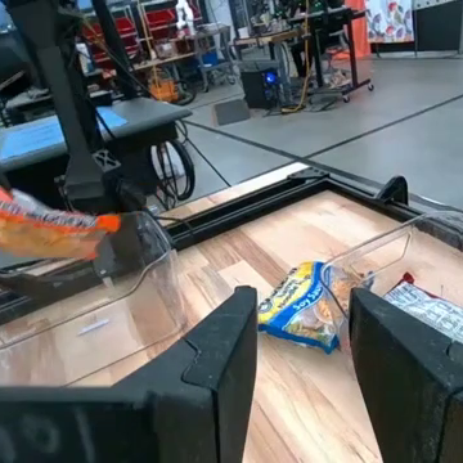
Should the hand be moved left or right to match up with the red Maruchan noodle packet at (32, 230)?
Left
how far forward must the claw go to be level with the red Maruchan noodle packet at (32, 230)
26.4 centimeters
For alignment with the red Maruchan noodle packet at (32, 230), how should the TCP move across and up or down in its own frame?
23.0 centimeters to the left, then 7.4 centimeters down
